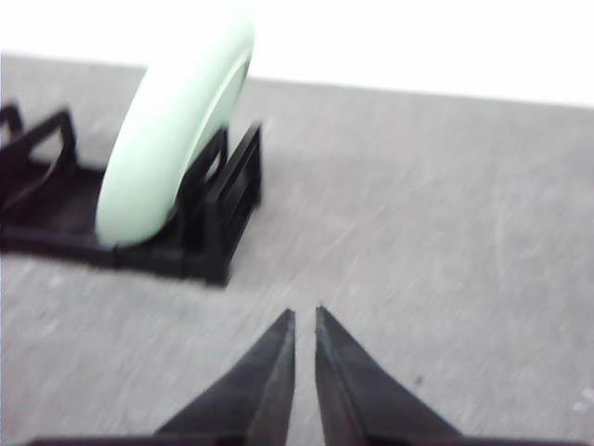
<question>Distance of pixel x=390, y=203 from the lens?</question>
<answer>About 41.2cm.</answer>
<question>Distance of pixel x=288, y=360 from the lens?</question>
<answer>About 9.7cm.</answer>
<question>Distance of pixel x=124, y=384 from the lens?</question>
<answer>About 24.3cm.</answer>
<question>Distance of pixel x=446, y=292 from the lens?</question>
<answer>About 31.7cm.</answer>
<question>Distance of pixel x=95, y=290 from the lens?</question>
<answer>About 30.0cm.</answer>
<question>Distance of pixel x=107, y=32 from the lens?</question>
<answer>About 69.7cm.</answer>
